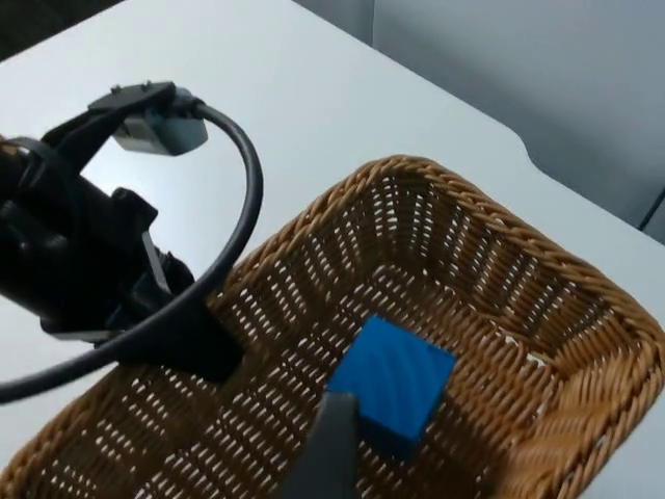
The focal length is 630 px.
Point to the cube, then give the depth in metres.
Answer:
(395, 386), 0.304 metres

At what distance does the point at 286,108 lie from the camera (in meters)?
0.681

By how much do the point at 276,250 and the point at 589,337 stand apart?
19.3 cm

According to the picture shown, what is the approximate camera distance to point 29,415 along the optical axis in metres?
0.484

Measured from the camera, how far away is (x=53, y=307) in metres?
0.268

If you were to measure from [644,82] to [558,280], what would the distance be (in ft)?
1.032

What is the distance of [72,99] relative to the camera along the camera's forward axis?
26.81 inches

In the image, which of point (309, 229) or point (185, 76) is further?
point (185, 76)

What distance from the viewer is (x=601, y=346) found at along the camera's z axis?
0.374m

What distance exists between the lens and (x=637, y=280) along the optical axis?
564 millimetres

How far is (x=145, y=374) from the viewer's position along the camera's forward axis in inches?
13.38

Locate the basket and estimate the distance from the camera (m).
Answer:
(551, 270), 0.374 m

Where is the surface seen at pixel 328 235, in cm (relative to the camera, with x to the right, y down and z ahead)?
(-0.2, -2.0, 39.7)

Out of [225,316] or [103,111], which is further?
[225,316]

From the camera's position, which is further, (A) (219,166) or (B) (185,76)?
(B) (185,76)

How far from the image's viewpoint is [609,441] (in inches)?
12.10

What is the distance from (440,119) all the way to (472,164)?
0.232 feet

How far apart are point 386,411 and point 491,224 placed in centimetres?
14.8

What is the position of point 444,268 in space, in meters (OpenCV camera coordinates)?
(0.080, 0.001, 0.448)
